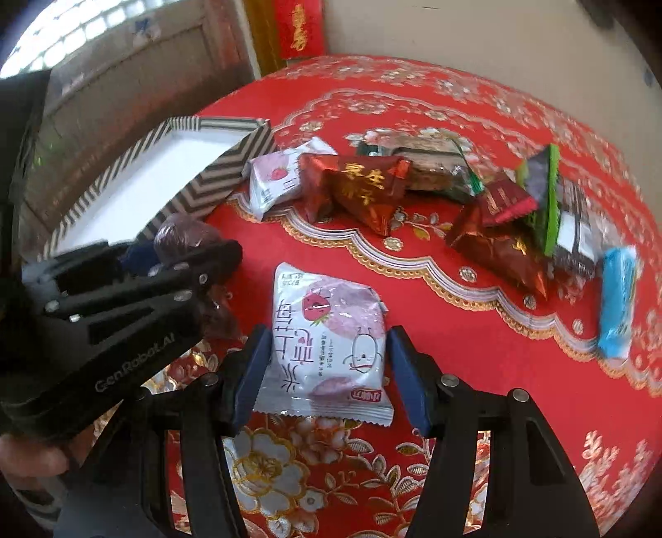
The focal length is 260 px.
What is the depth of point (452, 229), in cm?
14.1
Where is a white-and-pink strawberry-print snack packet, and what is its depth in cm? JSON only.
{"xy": [274, 183], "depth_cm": 17.5}
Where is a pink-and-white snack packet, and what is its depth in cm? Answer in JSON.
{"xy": [325, 368], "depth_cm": 10.4}
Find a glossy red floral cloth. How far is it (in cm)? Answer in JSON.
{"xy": [306, 477], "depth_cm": 9.2}
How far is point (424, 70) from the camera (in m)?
0.37
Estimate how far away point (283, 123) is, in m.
0.27
